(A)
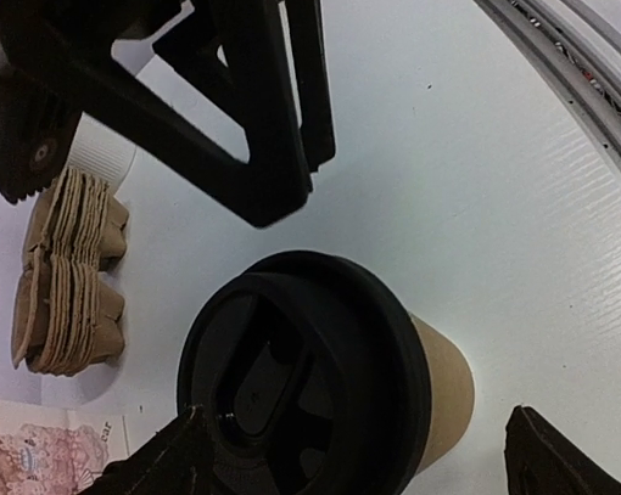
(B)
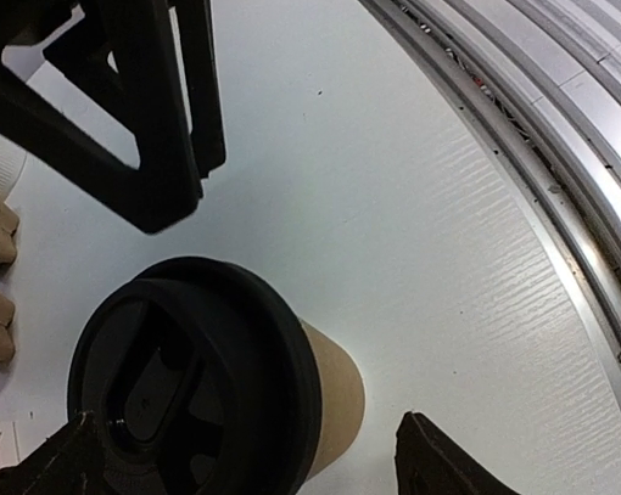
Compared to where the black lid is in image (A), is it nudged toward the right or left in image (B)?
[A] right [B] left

B

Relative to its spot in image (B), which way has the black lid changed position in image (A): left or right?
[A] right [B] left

A

